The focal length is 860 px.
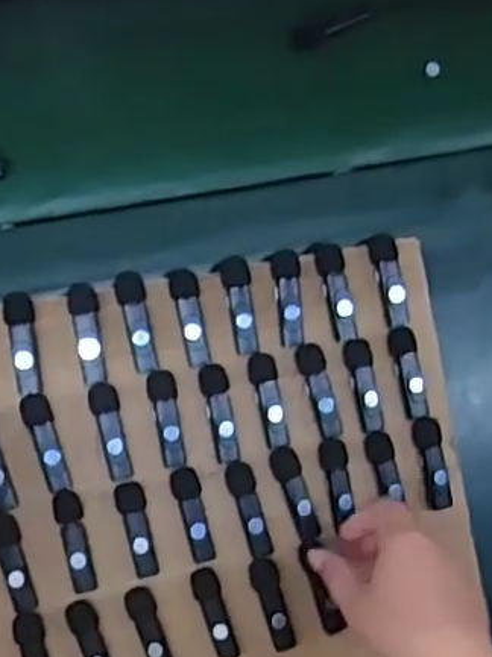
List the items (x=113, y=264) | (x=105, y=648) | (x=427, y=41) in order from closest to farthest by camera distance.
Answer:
1. (x=105, y=648)
2. (x=113, y=264)
3. (x=427, y=41)

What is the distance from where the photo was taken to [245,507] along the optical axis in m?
0.568

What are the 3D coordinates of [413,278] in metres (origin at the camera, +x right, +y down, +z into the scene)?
(0.118, -0.034, 0.614)

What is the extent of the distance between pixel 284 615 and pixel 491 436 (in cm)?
20.4

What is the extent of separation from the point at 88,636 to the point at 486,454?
316 mm

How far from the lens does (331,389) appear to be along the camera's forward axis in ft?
1.942

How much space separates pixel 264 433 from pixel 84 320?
0.140 m

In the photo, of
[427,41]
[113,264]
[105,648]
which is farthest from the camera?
[427,41]

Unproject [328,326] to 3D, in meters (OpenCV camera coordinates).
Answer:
(0.057, 0.000, 0.596)

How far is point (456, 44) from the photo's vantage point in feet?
2.257

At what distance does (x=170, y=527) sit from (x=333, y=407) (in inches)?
5.36

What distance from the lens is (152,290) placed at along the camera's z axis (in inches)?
22.70

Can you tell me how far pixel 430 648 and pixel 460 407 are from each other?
216 mm

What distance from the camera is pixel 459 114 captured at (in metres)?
0.682

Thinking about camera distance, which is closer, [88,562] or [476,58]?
[88,562]

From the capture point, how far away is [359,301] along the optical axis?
1.996 feet

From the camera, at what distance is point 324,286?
59.8cm

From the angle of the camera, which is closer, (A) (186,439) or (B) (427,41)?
(A) (186,439)

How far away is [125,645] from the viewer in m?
0.547

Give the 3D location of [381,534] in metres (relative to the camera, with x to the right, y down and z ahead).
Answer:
(0.081, 0.123, 0.502)

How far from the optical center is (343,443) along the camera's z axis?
59.1 centimetres

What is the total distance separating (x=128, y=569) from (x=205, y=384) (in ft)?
0.439

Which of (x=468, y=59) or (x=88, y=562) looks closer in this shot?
(x=88, y=562)
